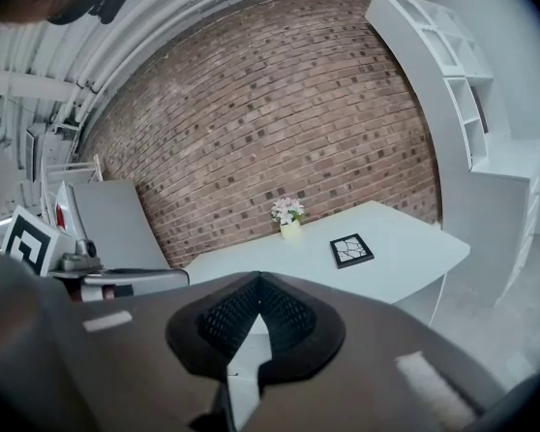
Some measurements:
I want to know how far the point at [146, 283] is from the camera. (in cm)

Around 9.8 cm.

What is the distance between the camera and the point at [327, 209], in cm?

82.2 cm from the camera.

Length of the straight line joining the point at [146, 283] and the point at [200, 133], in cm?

Straight line: 93.9 cm.

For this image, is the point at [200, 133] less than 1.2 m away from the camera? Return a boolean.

True

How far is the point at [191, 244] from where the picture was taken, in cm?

100.8 cm from the camera.

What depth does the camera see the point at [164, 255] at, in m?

Around 1.090 m.

